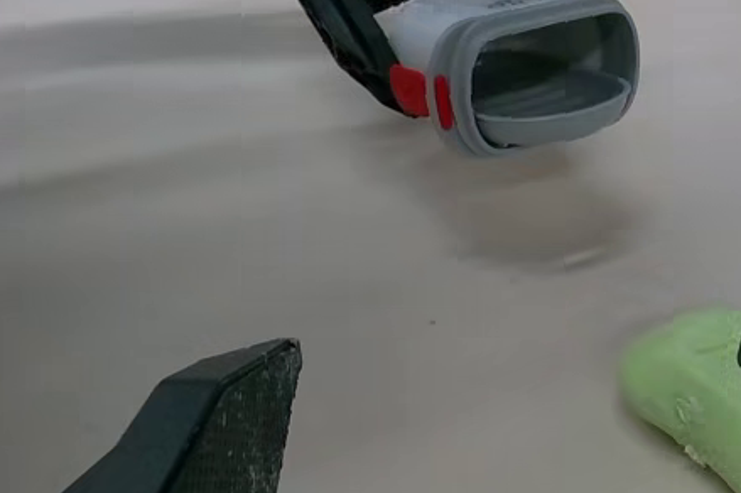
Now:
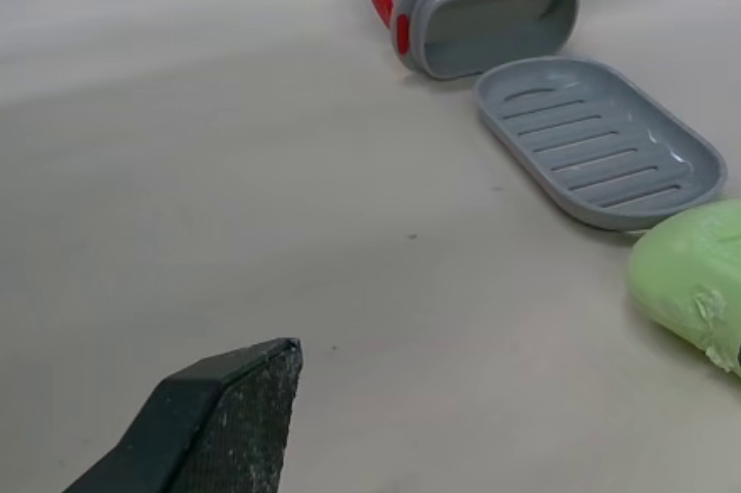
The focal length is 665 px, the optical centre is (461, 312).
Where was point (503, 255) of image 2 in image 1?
[510, 345]
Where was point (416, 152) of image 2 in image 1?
[436, 239]
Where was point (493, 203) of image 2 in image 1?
[504, 293]
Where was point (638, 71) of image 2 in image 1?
[644, 167]
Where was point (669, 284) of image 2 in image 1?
[653, 388]
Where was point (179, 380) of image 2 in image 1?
on the gripper
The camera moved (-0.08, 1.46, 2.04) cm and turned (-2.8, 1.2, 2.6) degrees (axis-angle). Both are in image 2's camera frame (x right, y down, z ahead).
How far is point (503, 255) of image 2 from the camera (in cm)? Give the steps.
Match in image 1: (510, 345)
Lens distortion: small
Without the rotation = (510, 345) rotated by (2.8, -1.2, -2.6) degrees = (497, 311)
Shift in y = 311 - 255 = 56 px
Pixels from centre = 311 - 312 = -1 px
Depth = (focal length * move down - pixels from centre * move ahead) / shift = (665 * 1.46 - (-1) * 2.04) / 56 = (970.9 - (-2.04)) / 56 = 972.94 / 56 = 17.4 cm
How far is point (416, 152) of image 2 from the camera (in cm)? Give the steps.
Match in image 1: (436, 239)
Lens distortion: small
Without the rotation = (436, 239) rotated by (2.8, -1.2, -2.6) degrees = (418, 207)
Shift in y = 207 - 152 = 55 px
Pixels from centre = 207 - 312 = -105 px
Depth = (focal length * move down - pixels from centre * move ahead) / shift = (665 * 1.46 - (-105) * 2.04) / 55 = (970.9 - (-214.2)) / 55 = 1185.1 / 55 = 21.5 cm
